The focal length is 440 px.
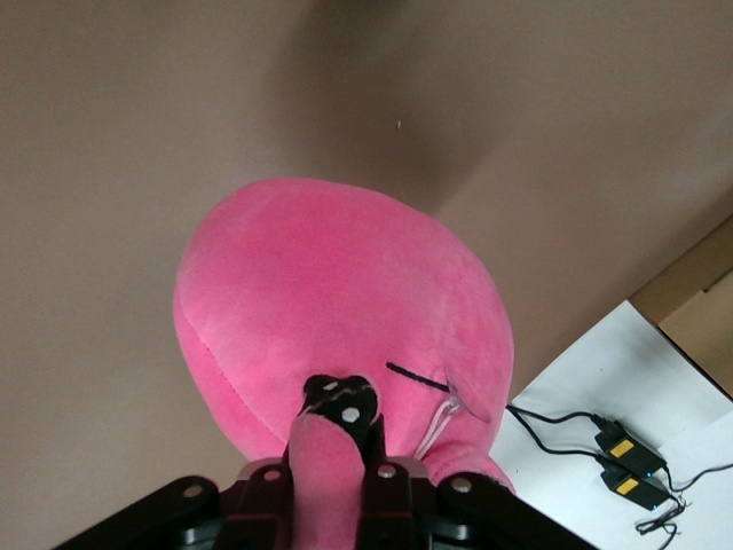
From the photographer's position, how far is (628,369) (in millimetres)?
598

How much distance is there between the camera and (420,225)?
0.739 feet

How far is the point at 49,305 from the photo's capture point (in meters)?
0.484

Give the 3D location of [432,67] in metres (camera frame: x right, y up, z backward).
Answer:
(0.058, 0.193, -0.405)

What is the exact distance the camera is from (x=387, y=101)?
416mm

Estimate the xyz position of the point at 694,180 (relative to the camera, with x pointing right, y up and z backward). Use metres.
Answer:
(0.352, 0.104, -0.475)

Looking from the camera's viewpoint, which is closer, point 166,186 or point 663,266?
point 166,186

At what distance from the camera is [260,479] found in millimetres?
115

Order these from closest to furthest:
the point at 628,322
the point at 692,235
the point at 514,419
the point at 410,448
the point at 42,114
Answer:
the point at 410,448
the point at 42,114
the point at 692,235
the point at 628,322
the point at 514,419

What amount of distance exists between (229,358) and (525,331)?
17.59 inches

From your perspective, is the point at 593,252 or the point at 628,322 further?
the point at 628,322

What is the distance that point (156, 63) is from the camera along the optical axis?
38.8 cm

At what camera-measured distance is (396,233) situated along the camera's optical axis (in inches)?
8.45

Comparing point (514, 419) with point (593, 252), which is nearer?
point (593, 252)

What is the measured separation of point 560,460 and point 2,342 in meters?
0.753

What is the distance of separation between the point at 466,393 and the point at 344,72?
33.0 centimetres

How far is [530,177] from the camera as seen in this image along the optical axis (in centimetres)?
46.0

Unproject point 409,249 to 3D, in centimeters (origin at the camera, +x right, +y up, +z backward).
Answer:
(1.9, 1.3, -21.0)

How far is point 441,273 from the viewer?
0.208 meters

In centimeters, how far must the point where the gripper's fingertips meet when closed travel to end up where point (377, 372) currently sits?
2.8

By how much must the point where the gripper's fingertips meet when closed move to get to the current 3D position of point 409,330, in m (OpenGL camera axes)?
(0.027, 0.038, -0.020)

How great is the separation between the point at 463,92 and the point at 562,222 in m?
0.183

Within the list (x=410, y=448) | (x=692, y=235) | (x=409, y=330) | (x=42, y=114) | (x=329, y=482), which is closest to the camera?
(x=329, y=482)

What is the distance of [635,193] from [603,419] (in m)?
0.339

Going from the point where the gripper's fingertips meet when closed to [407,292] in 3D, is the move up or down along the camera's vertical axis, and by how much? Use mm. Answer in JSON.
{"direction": "up", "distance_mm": 53}

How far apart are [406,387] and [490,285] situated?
81 millimetres

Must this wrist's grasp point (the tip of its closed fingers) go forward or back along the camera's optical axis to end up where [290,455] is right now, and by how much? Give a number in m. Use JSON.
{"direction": "back", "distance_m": 0.040}
